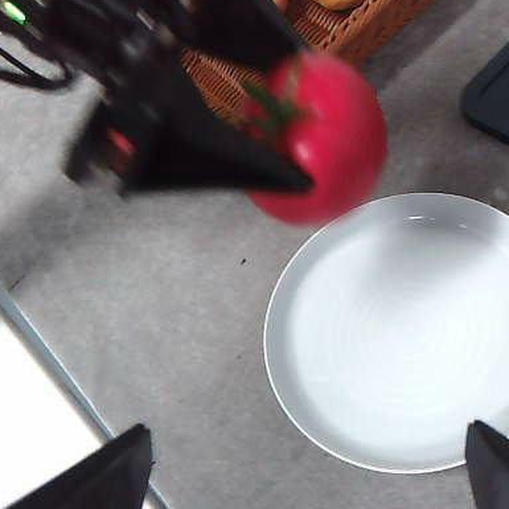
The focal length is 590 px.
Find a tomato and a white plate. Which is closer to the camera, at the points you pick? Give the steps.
Tomato: pixel (331, 134), depth ≈ 24.4 cm
White plate: pixel (417, 320), depth ≈ 38.1 cm
Comparison: 24.4 < 38.1
Answer: tomato
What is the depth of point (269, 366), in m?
0.384
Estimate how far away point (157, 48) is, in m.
0.223
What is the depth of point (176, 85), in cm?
22.5
